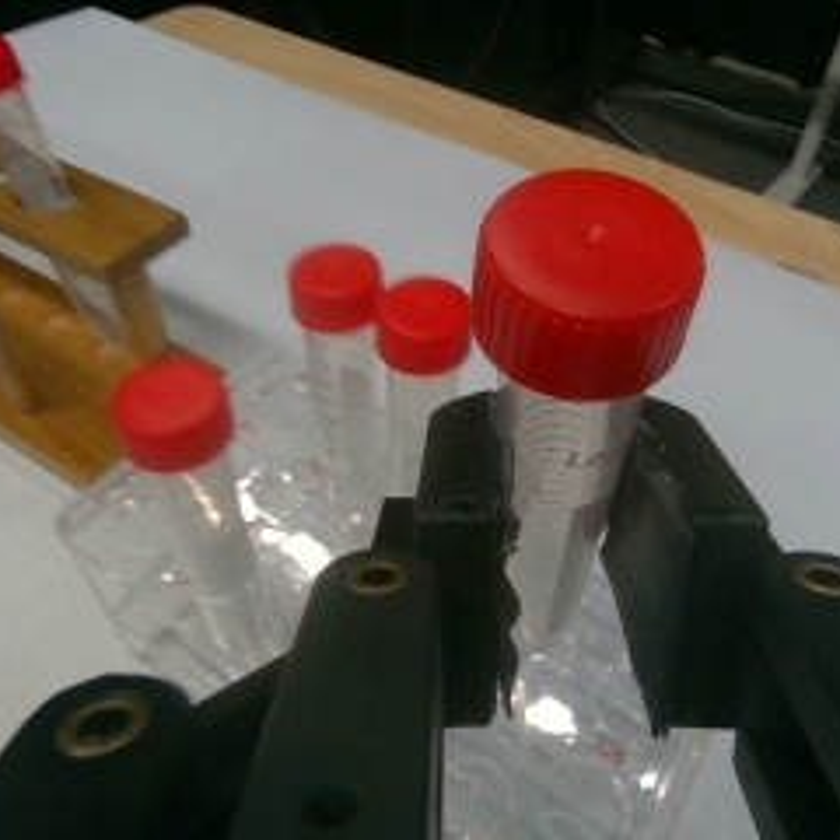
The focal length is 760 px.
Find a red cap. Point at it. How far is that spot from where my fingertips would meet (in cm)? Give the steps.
Where the fingertips would meet: pixel (542, 463), depth ≈ 11.2 cm
Red cap: pixel (169, 404), depth ≈ 13.7 cm
Forward = object depth − fingertip depth = 13.7 − 11.2 = 2.5 cm
Right of the fingertips ≈ -6.5 cm
Down from the fingertips ≈ -0.9 cm
Distance = √(forward² + right² + down²) = √(2.5² + (-6.5)² + (-0.9)²) = 7.0 cm
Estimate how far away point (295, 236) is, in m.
0.391
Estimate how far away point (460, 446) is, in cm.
8.8
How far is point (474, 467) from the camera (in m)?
0.083
